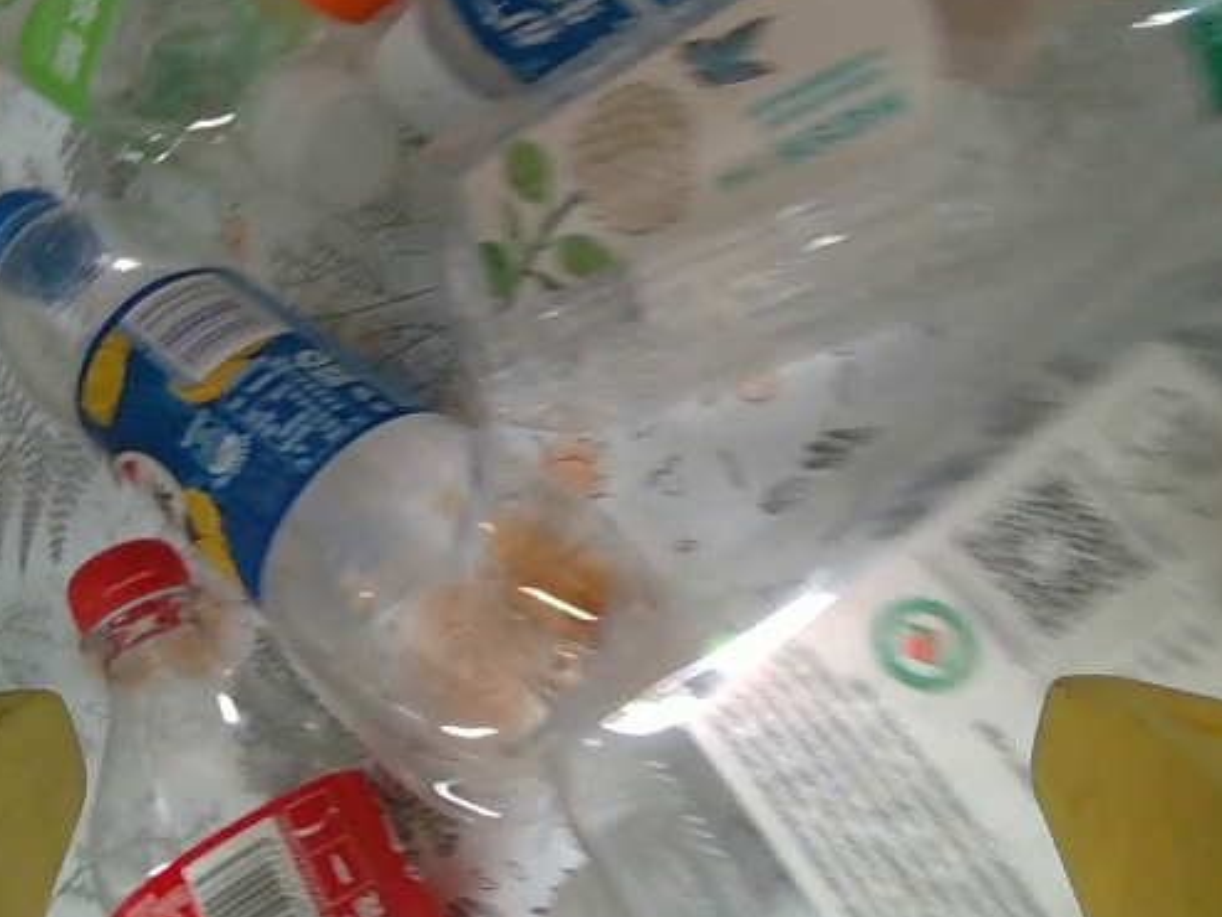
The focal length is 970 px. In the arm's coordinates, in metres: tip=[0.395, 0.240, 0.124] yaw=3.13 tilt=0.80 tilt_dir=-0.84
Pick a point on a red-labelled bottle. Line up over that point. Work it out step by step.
Red-labelled bottle: at (278, 871)
Spot straight below the gripper: (771, 646)
Error right in the picture ≈ -0.112 m
Error up in the picture ≈ -0.055 m
Picture right, in the arm's axes = (cos(yaw), sin(yaw)) = (cos(3.13), sin(3.13)) = (-1.000, 0.012)
Picture up, in the arm's axes = (-sin(yaw), cos(yaw)) = (-0.012, -1.000)
Move = error right · picture right + error up · picture up = -0.112 · (-1.000, 0.012) + (-0.055) · (-0.012, -1.000) = (0.113, 0.054) m
Goal = tip + move = (0.395, 0.240) + (0.113, 0.054) = (0.508, 0.294) m
Distance to move = √(0.113² + 0.054²) = 0.125 m
Lined up already (within 0.02 m)? 0.125 ≥ 0.02, so no
